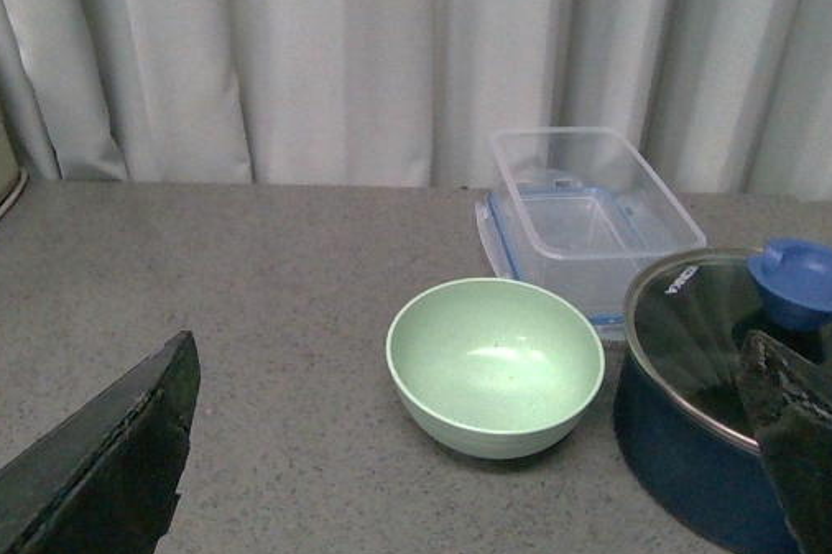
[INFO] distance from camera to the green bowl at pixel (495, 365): 46.4cm
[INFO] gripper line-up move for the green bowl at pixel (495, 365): right: 5.7cm and down: 26.4cm
